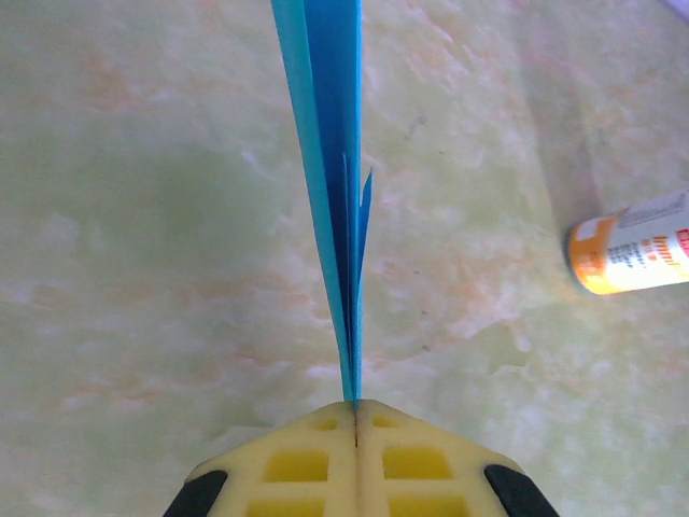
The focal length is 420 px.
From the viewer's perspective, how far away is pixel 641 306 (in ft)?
1.04

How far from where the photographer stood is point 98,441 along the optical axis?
0.512ft

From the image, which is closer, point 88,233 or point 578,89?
point 88,233

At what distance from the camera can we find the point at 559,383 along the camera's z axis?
262 mm

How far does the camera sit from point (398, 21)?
0.28 m

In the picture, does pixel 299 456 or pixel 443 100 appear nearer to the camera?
pixel 299 456

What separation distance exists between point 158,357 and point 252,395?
0.04 meters

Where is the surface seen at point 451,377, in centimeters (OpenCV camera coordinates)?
(5.7, 6.5, 22.9)

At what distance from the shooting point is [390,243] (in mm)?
232

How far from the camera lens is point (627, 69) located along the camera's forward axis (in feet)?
1.29

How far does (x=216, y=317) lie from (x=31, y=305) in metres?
0.07

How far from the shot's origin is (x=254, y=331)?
190 millimetres

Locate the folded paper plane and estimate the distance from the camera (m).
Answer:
(328, 162), 0.092 m

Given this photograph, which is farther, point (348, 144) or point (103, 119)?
point (103, 119)

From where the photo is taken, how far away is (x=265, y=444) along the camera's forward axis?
0.238 ft

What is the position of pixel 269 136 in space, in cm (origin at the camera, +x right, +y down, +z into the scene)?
(-4.0, -6.3, 21.6)

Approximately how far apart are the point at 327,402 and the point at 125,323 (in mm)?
95

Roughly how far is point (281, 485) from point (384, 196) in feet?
0.63
